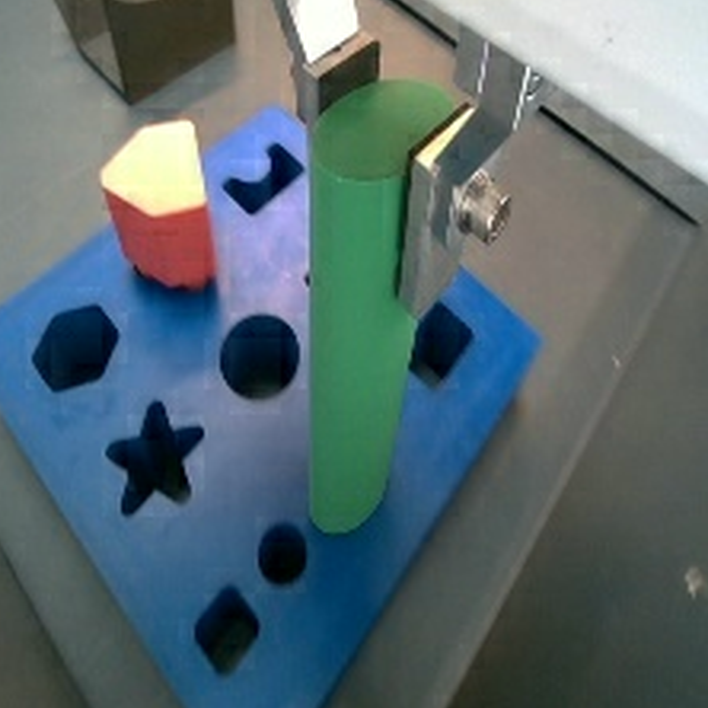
Looking at this photo, is the spot at x=633, y=397 farther from the camera than the spot at x=74, y=422? Return JSON. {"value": true}
In this picture, how far from the camera is the spot at x=438, y=218 (m)? Round it. Return JSON. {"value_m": 0.11}
camera to the spot at x=684, y=393 distance pls
I need it in m. Round it. Return JSON. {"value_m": 0.26}
Of the spot at x=177, y=23 and the spot at x=145, y=301, is the latter farther from the camera? Return JSON. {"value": false}
what depth is the spot at x=358, y=110 at
I need it in m. Round it. Return JSON. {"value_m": 0.13}
